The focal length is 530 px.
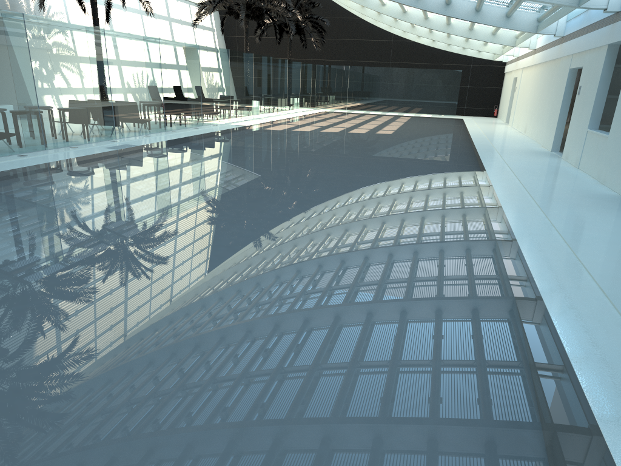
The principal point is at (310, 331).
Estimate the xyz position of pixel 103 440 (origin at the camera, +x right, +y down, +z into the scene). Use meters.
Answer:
(-1.04, 0.55, 2.65)

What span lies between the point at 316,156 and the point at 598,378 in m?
10.8

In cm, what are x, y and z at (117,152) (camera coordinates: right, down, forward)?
(-449, -417, 1232)

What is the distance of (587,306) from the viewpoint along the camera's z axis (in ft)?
14.9

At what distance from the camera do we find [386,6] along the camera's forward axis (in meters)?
22.4

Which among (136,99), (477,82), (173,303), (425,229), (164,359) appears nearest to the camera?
(164,359)

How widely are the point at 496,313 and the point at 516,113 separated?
24.9m

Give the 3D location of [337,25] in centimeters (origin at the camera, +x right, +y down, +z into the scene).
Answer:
(175, -1984, 3433)

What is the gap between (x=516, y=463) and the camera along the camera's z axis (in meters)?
2.62

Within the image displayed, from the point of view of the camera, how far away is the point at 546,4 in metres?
13.8

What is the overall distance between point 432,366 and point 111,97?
13608 millimetres

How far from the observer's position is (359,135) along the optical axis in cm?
1916

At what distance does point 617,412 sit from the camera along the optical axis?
3.06 m

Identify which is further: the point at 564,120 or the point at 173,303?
the point at 564,120

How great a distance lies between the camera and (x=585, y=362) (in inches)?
143

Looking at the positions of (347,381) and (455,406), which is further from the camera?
(347,381)

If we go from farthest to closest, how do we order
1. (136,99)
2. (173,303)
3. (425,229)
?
(136,99)
(425,229)
(173,303)

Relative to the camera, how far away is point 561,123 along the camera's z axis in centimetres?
1569

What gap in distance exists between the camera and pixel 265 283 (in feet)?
15.7

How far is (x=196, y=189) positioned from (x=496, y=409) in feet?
22.8

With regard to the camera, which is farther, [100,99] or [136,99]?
[136,99]

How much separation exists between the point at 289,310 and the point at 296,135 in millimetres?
15174

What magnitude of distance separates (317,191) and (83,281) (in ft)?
16.9
